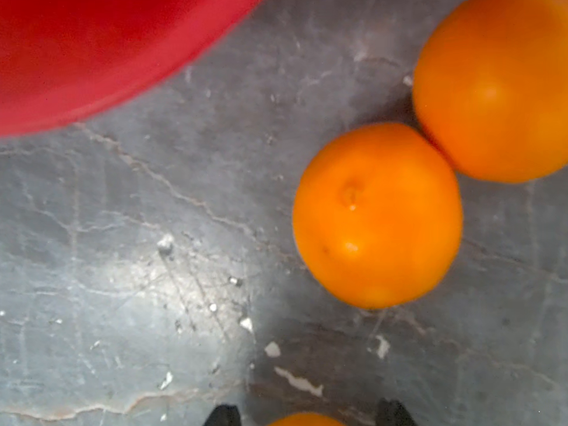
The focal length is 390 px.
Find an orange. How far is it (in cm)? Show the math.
Location: (375, 211)
Endpoints: (295, 239), (459, 192)
Span in pixels = sqrt((459 - 295)^2 + (239 - 192)^2) = 171 px
True span ≈ 3.0 cm
Depth = focal length * true span / span in pixels = 390 * 3.0 / 171 = 6.8 cm
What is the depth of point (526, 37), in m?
0.06
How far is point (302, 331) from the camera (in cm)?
9.9
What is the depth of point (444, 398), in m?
0.10
